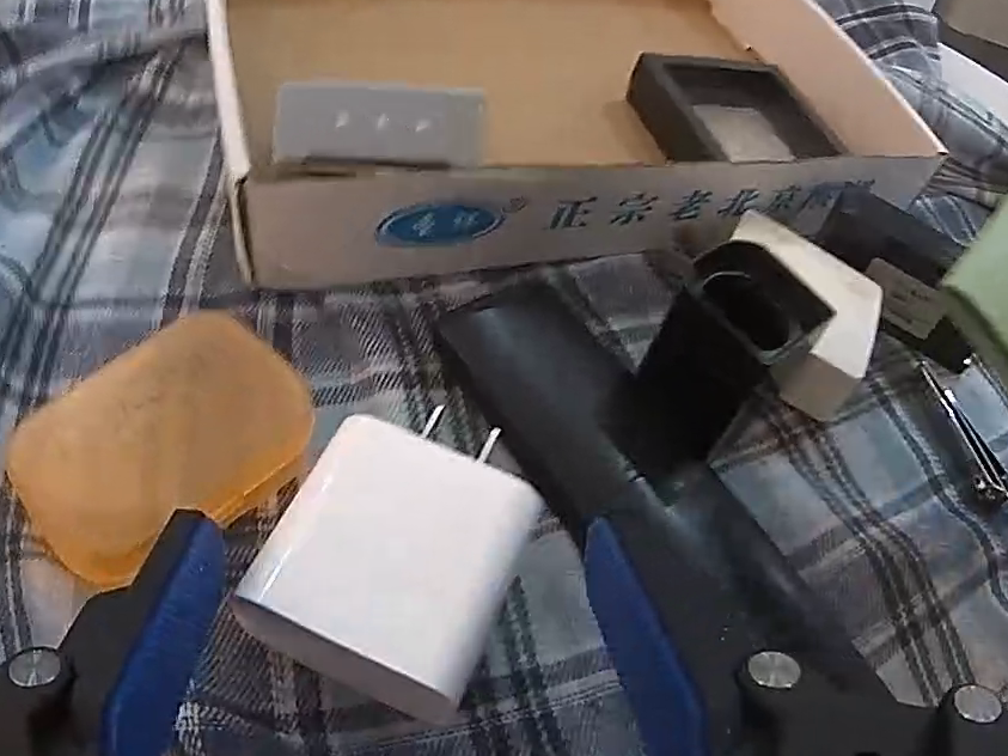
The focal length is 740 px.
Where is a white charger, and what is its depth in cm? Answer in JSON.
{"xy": [388, 585], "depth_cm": 11.5}
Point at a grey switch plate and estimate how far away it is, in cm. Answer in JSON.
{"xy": [378, 121], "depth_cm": 15.8}
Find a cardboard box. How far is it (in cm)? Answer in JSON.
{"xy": [563, 220], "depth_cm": 18.6}
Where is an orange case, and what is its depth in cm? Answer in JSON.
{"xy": [160, 441], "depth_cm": 13.7}
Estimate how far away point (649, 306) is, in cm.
19.7
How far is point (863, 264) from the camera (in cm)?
19.1
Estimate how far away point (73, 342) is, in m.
0.172
